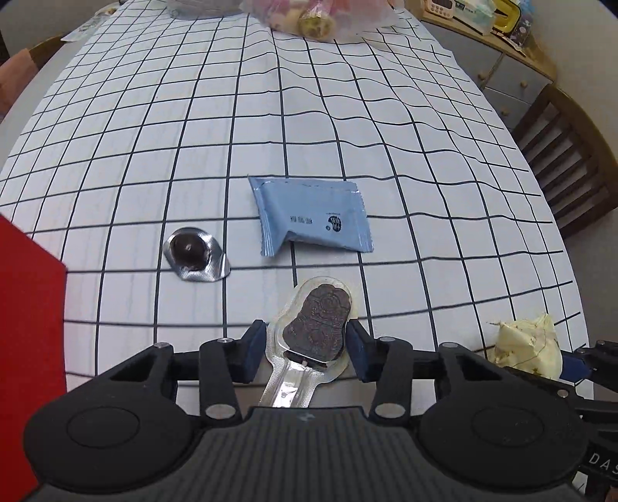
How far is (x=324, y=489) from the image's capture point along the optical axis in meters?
0.039

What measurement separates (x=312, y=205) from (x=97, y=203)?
0.178m

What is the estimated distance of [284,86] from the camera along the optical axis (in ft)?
0.872

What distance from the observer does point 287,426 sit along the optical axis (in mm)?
55

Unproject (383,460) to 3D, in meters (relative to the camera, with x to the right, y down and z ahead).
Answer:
(0.015, 0.040, 0.045)

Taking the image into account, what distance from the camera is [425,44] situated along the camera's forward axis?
38.9cm

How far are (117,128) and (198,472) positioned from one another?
30.5 cm

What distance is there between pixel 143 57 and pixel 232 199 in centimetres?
30.2

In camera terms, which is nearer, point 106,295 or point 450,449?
point 450,449

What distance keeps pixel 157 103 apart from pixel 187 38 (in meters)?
0.174

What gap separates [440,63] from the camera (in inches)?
14.32

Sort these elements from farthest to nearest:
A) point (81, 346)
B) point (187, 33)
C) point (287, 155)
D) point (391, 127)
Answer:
1. point (187, 33)
2. point (391, 127)
3. point (287, 155)
4. point (81, 346)

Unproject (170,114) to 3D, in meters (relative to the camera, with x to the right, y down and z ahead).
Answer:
(-0.135, -0.141, 0.238)

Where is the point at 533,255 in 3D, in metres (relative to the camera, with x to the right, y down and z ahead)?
(0.233, -0.001, 0.229)

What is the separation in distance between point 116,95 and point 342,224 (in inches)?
11.99

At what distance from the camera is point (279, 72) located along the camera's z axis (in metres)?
0.272

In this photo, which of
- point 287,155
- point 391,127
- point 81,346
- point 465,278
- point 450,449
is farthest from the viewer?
point 391,127

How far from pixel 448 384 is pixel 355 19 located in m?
0.440

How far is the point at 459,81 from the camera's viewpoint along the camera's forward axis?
1.140 feet

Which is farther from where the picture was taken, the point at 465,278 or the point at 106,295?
the point at 465,278

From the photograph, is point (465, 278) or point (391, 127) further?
point (391, 127)

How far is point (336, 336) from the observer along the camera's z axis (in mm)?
153

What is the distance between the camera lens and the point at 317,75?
0.947 feet
